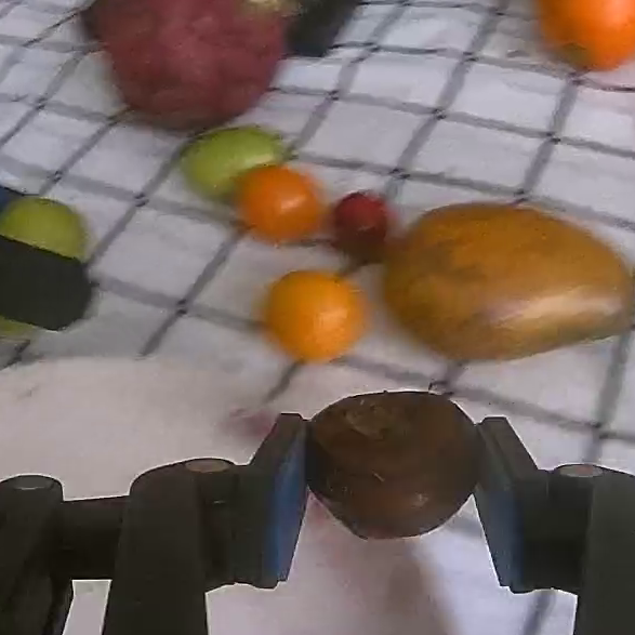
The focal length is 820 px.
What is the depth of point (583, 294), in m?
0.222
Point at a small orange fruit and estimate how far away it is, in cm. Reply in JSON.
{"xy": [315, 315], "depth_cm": 23.7}
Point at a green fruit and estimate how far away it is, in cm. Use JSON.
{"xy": [225, 154], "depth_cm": 28.9}
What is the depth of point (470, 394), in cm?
23.5
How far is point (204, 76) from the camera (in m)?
0.296
